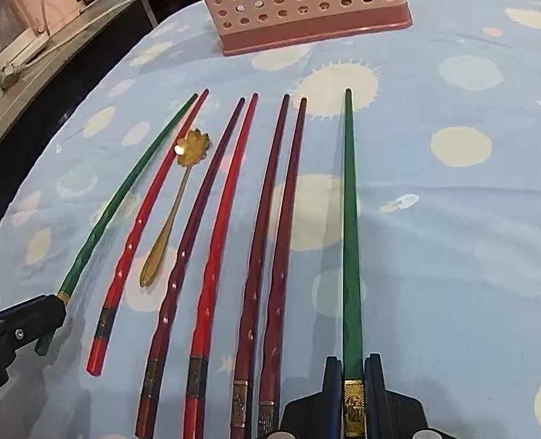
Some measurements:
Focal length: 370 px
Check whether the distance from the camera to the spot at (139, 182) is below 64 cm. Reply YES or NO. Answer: YES.
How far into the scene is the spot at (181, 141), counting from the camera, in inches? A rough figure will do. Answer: 10 in.
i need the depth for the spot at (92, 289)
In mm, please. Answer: 218 mm.
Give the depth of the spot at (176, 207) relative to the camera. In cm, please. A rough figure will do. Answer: 23 cm.
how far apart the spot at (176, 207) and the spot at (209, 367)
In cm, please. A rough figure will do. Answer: 11 cm.
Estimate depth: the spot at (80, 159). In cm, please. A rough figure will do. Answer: 33 cm.
